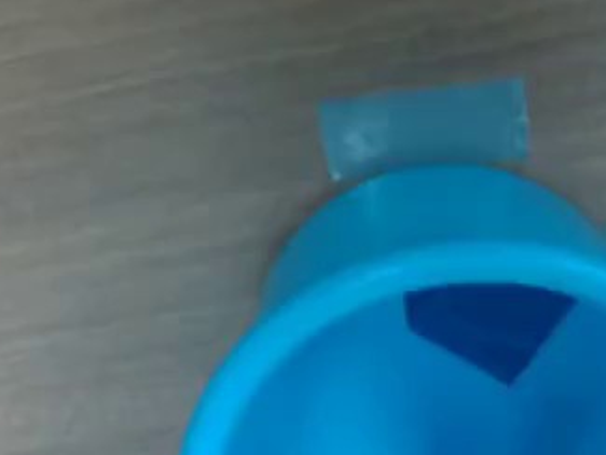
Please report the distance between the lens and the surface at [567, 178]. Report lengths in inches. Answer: 9.7 inches.
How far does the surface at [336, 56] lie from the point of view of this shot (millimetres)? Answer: 238 millimetres.
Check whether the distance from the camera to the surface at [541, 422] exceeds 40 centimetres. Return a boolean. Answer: False
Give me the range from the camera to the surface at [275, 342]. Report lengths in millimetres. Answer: 180 millimetres.
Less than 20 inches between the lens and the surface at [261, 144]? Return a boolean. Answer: True
